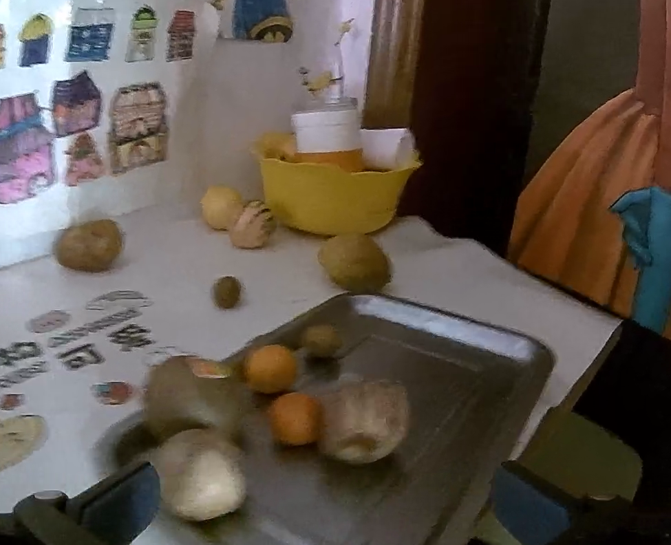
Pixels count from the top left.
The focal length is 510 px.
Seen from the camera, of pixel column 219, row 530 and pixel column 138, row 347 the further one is pixel column 138, row 347.
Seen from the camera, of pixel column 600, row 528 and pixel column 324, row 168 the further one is pixel column 324, row 168.
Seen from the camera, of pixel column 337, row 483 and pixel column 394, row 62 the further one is pixel column 394, row 62.
